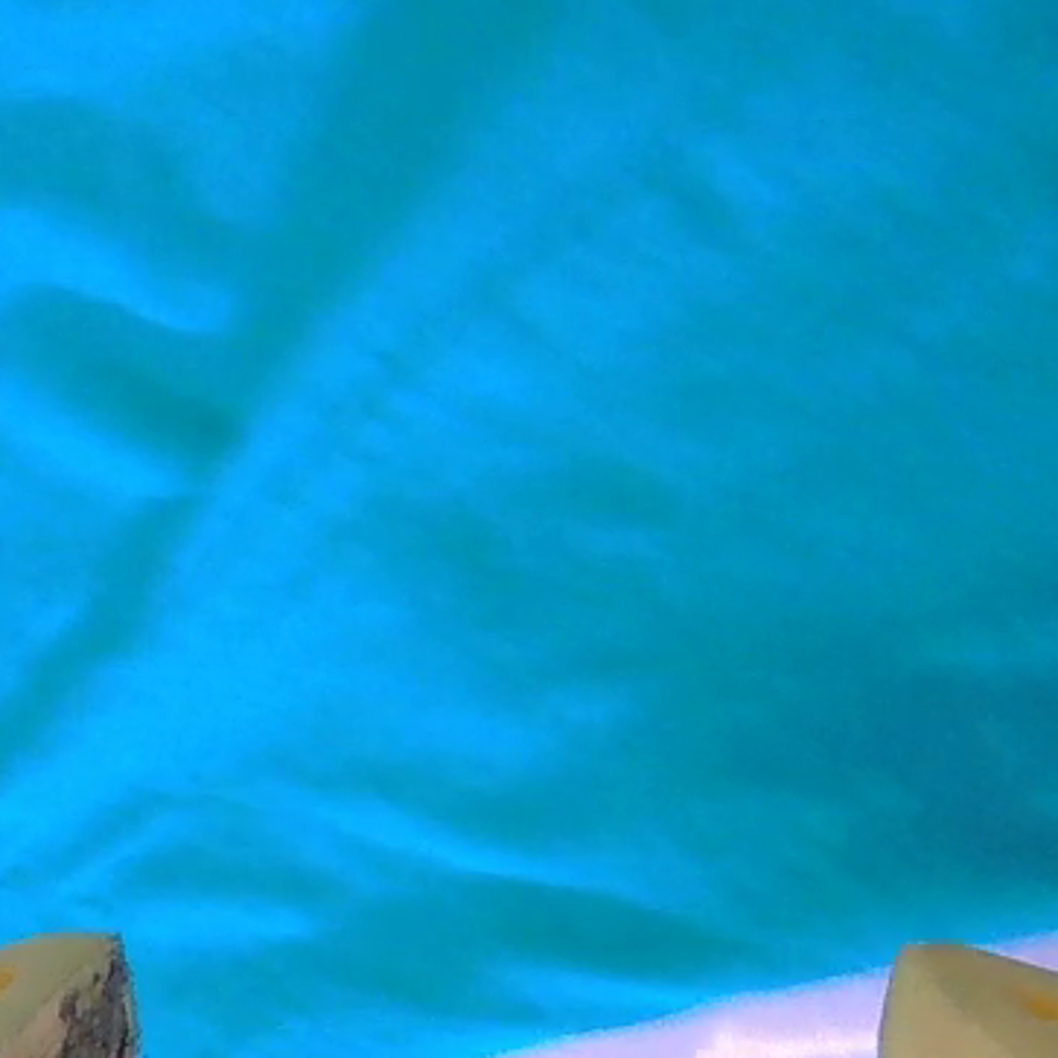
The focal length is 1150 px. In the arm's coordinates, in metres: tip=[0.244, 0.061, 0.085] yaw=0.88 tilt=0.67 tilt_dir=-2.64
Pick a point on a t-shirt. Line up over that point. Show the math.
T-shirt: pixel (502, 467)
Where the gripper would land: (831, 737)
Offset right in the picture ≈ -0.054 m
Offset up in the picture ≈ 0.031 m
Picture right, in the arm's axes = (cos(yaw), sin(yaw)) = (cos(0.88), sin(0.88)) = (0.637, 0.771)
Picture up, in the arm's axes = (-sin(yaw), cos(yaw)) = (-0.771, 0.637)
Move = offset right × picture right + offset up × picture up = -0.054 × (0.637, 0.771) + 0.031 × (-0.771, 0.637) = (-0.058, -0.022) m
Goal = tip + move = (0.244, 0.061) + (-0.058, -0.022) = (0.186, 0.039) m
Distance to move = √((-0.058)² + (-0.022)²) = 0.062 m
Lined up to begin with (within 0.02 m)? 0.062 ≥ 0.02, so no
